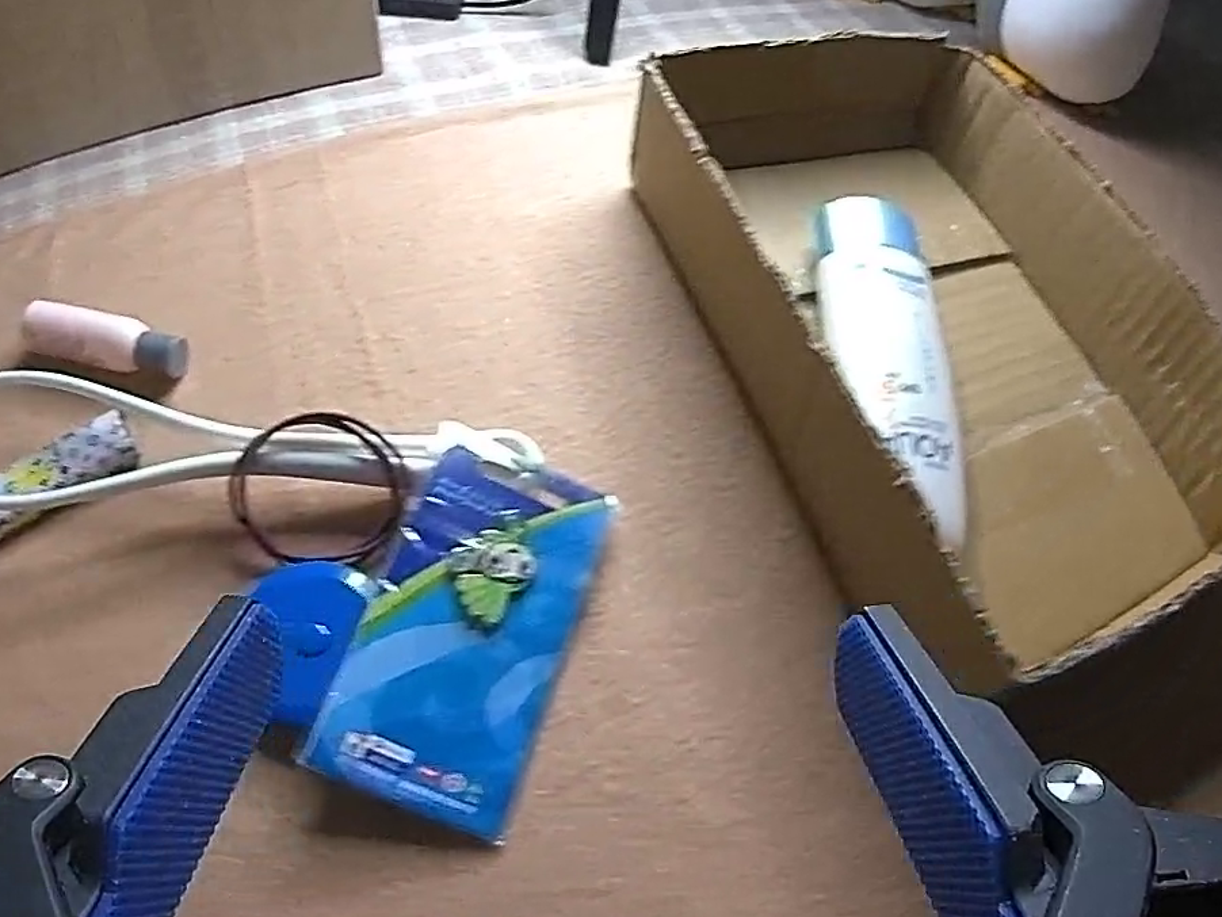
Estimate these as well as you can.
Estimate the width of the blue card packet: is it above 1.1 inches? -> Yes.
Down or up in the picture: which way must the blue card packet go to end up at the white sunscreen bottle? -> Up.
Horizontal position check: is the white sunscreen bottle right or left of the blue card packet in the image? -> Right.
